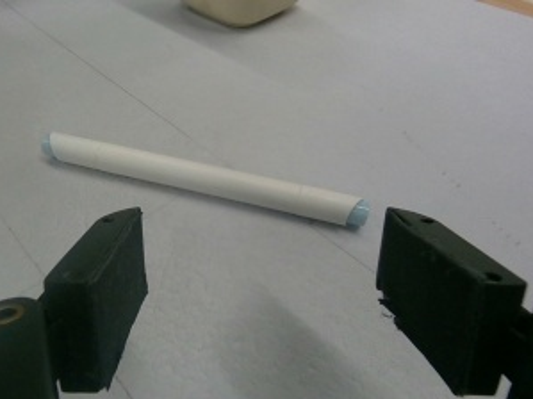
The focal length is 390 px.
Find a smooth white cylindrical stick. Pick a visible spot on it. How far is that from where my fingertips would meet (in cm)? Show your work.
Where the fingertips would meet: at (258, 235), depth ≈ 11.2 cm
Smooth white cylindrical stick: at (305, 200), depth ≈ 15.8 cm
Ahead = object depth − fingertip depth = 15.8 − 11.2 = 4.6 cm
Right of the fingertips ≈ 2.3 cm
Down from the fingertips ≈ -1.2 cm
Straight-line distance = √(ahead² + right² + down²) = √(4.6² + 2.3² + (-1.2)²) = 5.3 cm
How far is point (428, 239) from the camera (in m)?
0.082
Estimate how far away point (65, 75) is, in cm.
23.4
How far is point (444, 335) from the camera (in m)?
0.076
